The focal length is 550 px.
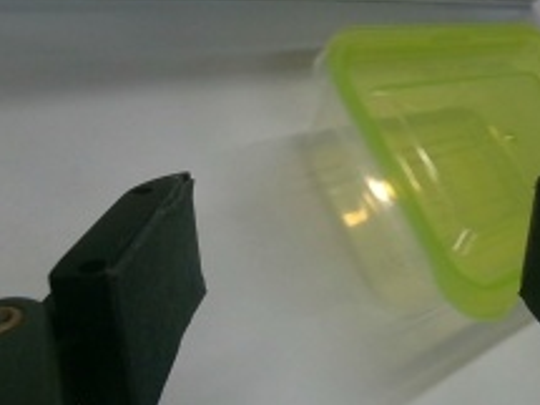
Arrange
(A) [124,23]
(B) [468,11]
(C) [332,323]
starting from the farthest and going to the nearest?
1. (B) [468,11]
2. (A) [124,23]
3. (C) [332,323]

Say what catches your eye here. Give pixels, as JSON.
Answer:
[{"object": "container", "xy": [478, 164]}]

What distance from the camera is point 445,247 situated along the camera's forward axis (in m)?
0.163

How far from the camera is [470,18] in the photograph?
1.098 ft

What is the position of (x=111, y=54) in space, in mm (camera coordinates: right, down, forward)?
(-58, -55, 214)

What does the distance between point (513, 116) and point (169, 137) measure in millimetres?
159

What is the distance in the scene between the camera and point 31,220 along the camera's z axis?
0.561 ft

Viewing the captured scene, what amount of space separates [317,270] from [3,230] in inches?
4.04

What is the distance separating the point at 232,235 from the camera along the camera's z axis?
195 millimetres

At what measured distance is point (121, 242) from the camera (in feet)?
0.271

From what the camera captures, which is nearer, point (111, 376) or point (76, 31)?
point (111, 376)

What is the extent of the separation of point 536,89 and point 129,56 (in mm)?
187

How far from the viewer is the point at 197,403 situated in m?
0.162

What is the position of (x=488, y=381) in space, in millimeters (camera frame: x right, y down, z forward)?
(87, 71, 206)

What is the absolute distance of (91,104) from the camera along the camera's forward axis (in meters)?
0.199

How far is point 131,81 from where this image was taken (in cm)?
21.1

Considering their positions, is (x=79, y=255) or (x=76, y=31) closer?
(x=79, y=255)

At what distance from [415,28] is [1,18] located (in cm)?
15.1
